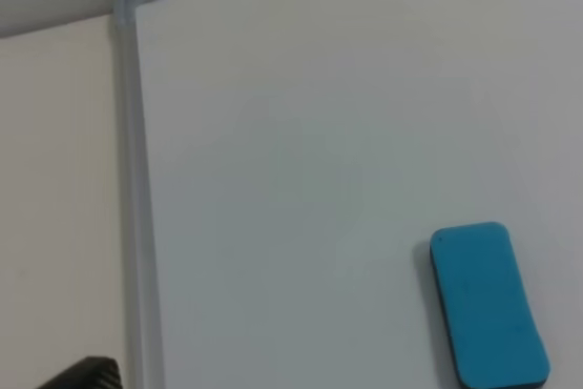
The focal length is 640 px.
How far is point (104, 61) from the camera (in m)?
0.539
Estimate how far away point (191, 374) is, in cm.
39.6
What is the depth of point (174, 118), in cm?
47.7
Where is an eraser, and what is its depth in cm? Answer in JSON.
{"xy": [490, 308], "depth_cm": 38.9}
